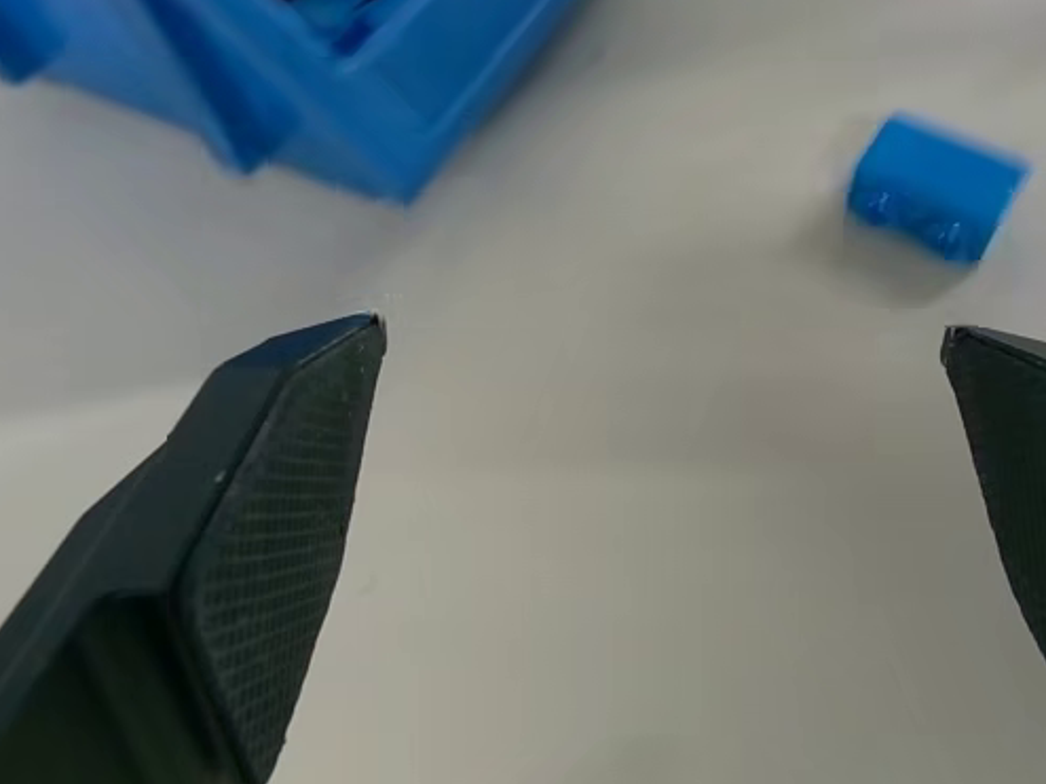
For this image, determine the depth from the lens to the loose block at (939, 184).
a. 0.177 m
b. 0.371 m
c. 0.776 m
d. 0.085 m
a.
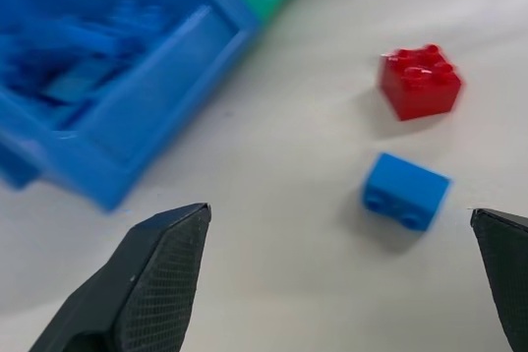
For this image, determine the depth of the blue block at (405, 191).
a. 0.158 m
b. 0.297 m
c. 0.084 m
a.
